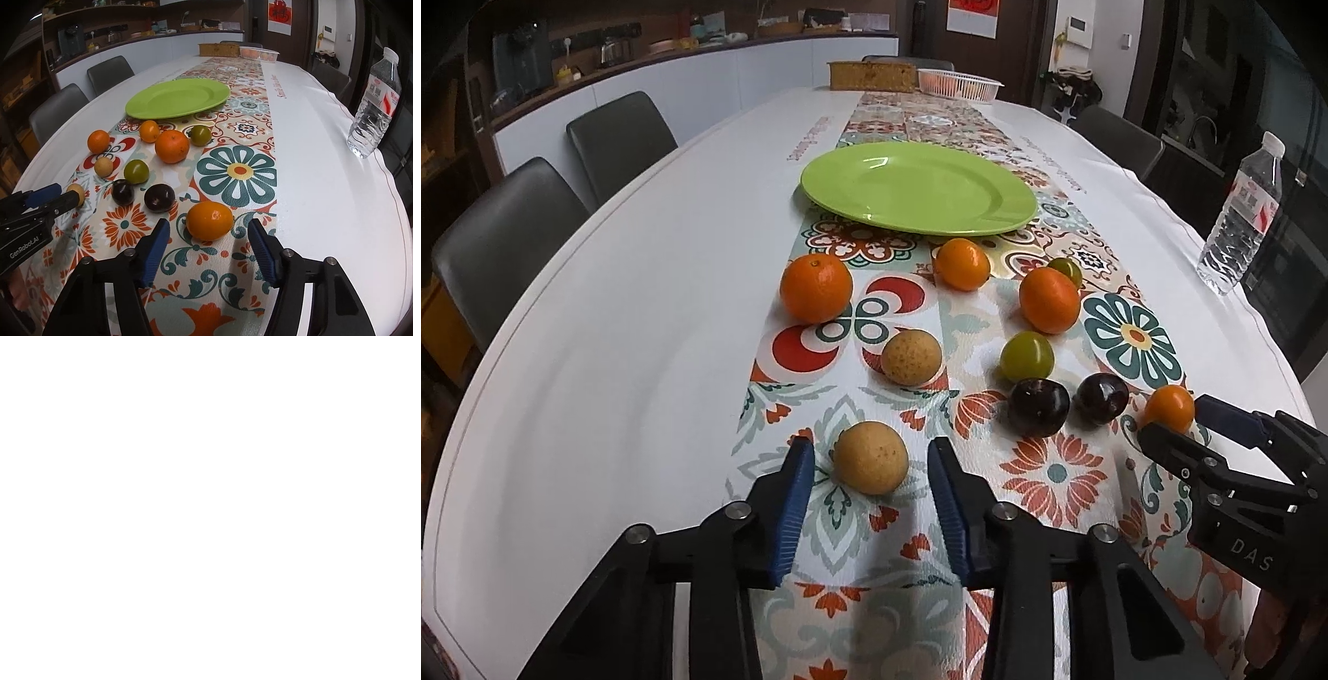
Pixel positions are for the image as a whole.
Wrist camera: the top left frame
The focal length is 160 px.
Q1. Can you tell how far the orange fruit @ (x=209, y=220) is from the camera? Round it. Don't use digits.
A1. Eleven centimetres.

Q2. Which one's further back, the surface at (x=324, y=232) or the surface at (x=120, y=62)?
A2. The surface at (x=120, y=62).

Q3. what depth is the surface at (x=136, y=266) at
Round it. Don't use digits.
A3. Seven centimetres.

Q4. As seen in the photo, which lies farther from the camera: the surface at (x=77, y=133) or the surface at (x=306, y=270)?
A4. The surface at (x=77, y=133).

Q5. How far off is the surface at (x=180, y=252) from whoever took this picture? Round it. Don't use digits.
A5. Twelve centimetres.

Q6. From the camera's point of view, is the surface at (x=87, y=213) more than 10 centimetres away? Yes or no?
A6. Yes.

Q7. How far would I have to move to get from the surface at (x=180, y=252) to the orange fruit @ (x=209, y=220) in a straight line? Round it. Don't use digits.
A7. Four centimetres.

